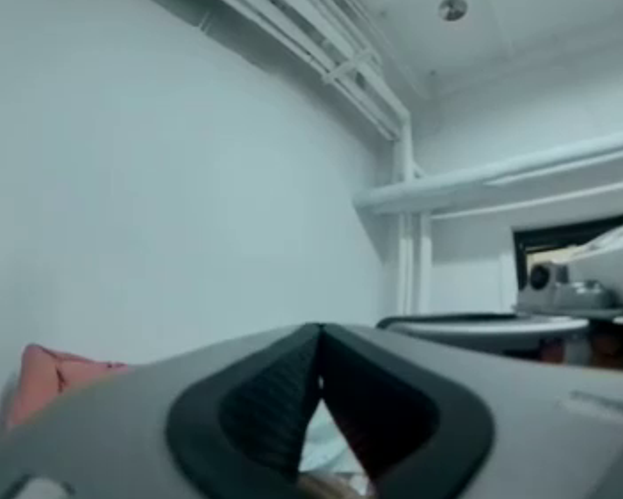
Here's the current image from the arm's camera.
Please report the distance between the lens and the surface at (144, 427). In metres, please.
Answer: It's about 0.055m away.
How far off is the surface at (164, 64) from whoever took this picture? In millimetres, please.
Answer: The depth is 1101mm.
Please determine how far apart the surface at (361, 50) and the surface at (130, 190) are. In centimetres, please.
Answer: Looks like 163.3cm.
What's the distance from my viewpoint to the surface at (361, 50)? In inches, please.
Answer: 57.4in, roughly.
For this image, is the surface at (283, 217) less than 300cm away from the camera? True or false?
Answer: true
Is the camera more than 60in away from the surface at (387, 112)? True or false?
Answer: true
